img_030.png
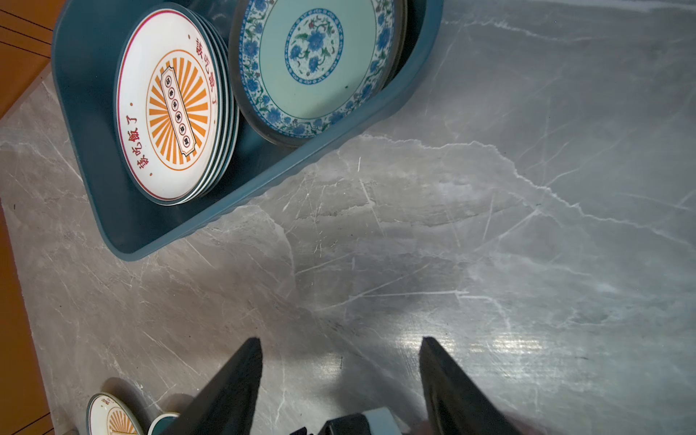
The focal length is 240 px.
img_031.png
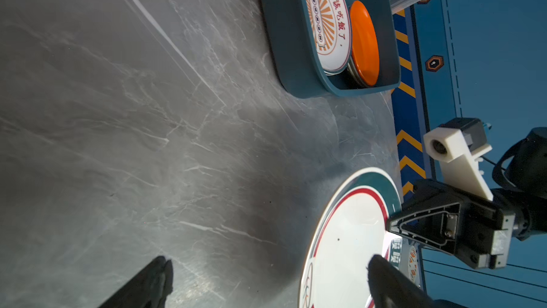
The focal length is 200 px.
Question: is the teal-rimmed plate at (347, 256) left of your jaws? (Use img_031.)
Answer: No

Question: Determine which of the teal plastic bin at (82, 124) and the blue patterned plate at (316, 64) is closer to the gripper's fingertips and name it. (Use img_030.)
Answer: The blue patterned plate

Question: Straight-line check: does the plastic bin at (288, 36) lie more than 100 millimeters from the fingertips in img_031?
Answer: Yes

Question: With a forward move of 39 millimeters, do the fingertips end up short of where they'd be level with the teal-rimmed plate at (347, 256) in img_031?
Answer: Yes

